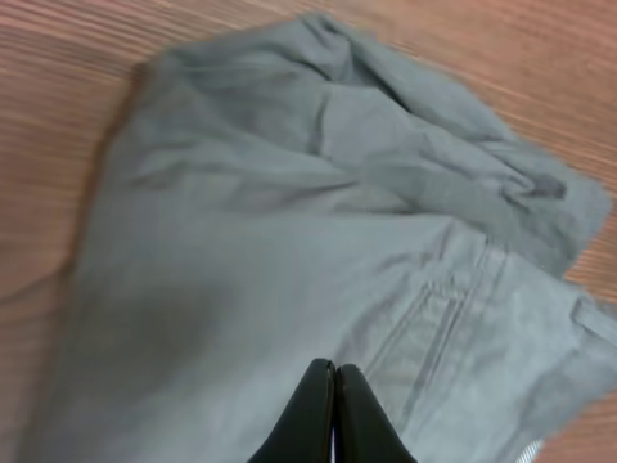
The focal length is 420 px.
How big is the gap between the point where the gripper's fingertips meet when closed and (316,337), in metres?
0.134

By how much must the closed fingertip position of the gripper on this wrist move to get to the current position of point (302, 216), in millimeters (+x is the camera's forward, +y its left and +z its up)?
(126, 8, 42)

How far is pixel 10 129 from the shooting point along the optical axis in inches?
7.23

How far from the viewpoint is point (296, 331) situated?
0.734 ft

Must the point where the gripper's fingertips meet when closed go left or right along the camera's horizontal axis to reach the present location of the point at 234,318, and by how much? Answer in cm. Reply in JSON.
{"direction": "left", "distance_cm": 4.3}

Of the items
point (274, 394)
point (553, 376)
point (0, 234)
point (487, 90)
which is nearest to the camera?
point (0, 234)

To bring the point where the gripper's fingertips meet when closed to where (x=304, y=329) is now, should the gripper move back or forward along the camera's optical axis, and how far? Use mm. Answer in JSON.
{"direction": "forward", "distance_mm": 130}

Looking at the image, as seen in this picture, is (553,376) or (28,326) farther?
(553,376)

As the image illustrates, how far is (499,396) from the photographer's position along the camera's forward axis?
261 mm

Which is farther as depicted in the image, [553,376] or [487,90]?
[553,376]

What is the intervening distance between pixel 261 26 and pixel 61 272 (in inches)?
5.84

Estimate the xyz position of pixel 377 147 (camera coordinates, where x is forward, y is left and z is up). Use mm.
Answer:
(225, -38, 46)

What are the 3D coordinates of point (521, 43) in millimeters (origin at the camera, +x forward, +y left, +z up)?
(246, -131, 116)

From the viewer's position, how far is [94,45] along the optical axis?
0.188 meters

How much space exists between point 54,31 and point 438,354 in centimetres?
25.3

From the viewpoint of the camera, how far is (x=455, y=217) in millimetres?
241

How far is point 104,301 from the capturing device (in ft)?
0.659

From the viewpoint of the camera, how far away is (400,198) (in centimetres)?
23.5

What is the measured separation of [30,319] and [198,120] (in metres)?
0.117

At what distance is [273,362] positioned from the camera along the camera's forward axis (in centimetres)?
22.2

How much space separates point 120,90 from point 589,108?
0.929 ft

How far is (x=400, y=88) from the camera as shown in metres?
0.225

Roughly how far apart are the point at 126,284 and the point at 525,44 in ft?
0.866

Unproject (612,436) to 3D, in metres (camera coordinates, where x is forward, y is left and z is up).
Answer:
(0.308, -0.239, -0.161)

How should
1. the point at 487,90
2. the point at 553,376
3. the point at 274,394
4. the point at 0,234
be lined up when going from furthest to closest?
the point at 553,376 → the point at 487,90 → the point at 274,394 → the point at 0,234

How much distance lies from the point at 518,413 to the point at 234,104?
26.1cm

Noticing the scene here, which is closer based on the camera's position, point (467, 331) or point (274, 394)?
point (274, 394)
